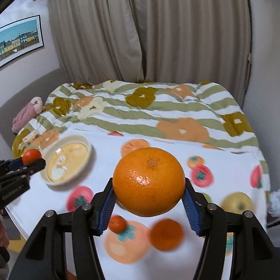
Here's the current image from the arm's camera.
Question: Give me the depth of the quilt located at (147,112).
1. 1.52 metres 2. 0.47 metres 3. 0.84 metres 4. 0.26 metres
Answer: 3.

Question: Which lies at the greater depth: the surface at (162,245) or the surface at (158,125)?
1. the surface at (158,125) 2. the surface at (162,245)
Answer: 1.

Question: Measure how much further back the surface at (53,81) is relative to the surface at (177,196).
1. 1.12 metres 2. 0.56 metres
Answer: 1.

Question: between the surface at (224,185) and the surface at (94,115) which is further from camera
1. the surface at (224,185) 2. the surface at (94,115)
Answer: 2.

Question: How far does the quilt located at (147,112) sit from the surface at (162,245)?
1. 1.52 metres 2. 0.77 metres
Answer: 2.

